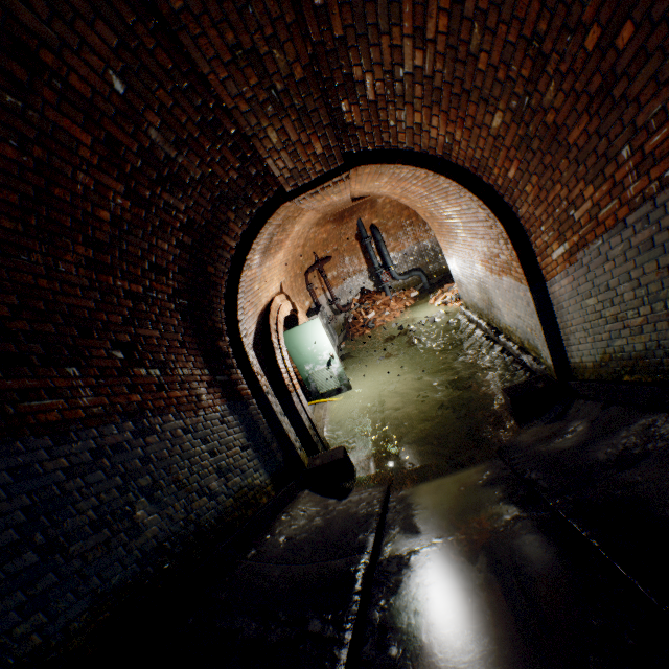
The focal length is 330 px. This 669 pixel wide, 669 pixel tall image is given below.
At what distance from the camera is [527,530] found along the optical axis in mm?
2807

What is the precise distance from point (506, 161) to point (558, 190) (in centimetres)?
65

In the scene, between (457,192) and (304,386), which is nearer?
(457,192)

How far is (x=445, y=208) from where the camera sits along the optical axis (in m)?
6.54

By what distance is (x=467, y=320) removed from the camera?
943 centimetres

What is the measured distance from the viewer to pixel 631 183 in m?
2.55

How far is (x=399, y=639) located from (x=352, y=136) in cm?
460

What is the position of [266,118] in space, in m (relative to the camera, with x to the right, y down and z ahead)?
(-0.65, -2.04, 3.16)

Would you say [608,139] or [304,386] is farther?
[304,386]

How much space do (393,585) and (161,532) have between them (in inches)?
78.9

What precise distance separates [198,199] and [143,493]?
2911 mm

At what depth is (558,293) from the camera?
4.31 m

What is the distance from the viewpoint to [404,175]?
5.20m

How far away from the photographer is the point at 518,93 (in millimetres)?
2852

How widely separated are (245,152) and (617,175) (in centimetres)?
337

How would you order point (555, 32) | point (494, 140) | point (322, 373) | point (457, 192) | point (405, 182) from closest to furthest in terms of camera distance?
point (555, 32) → point (494, 140) → point (457, 192) → point (405, 182) → point (322, 373)

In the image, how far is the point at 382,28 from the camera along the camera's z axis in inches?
105

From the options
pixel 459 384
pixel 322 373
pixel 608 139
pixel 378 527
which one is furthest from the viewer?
pixel 322 373

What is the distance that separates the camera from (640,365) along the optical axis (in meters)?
3.38

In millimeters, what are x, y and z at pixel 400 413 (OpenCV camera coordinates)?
(1506, 1791, 7590)

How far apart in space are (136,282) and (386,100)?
3.11m

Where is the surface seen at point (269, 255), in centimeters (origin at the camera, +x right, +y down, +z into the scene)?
(-126, -152, 644)

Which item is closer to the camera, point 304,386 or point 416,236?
point 304,386
